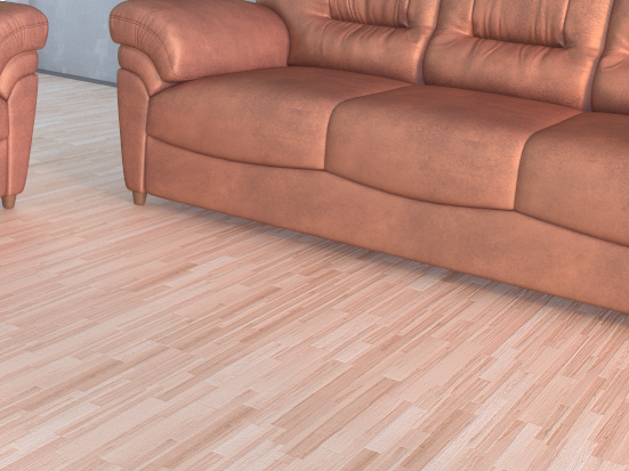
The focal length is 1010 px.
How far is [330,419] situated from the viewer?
77.7 inches

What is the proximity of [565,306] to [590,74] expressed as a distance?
30.9 inches

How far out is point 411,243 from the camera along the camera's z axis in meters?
2.77

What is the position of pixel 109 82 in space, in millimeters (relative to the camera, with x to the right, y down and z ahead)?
(-1115, -829, 5434)

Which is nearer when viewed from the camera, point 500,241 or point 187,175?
point 500,241

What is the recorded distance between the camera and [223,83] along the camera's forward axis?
3010 millimetres

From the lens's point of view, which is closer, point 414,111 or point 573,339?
point 573,339

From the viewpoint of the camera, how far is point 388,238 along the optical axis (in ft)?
9.19

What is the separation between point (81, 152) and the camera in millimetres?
3900

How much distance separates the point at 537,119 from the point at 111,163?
5.54 ft

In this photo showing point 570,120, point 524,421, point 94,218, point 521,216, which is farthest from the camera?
point 94,218

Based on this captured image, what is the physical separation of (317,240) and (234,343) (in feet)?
2.76

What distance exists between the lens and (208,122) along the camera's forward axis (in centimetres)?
299

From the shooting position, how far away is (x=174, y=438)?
185 cm

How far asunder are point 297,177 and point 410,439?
1.15 meters

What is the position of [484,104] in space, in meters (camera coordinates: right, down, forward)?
(0.49, -0.38, 2.91)

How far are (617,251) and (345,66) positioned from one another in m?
1.27

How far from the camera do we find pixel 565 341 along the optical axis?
2454 mm

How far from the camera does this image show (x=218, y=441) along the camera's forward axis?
6.08 ft

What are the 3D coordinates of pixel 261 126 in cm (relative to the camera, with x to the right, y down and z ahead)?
(-15, -32, 290)

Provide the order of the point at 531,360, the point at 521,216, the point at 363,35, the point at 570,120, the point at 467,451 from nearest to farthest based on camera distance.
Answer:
the point at 467,451, the point at 531,360, the point at 521,216, the point at 570,120, the point at 363,35

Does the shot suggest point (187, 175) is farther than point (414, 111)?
Yes

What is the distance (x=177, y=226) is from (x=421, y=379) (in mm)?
1153
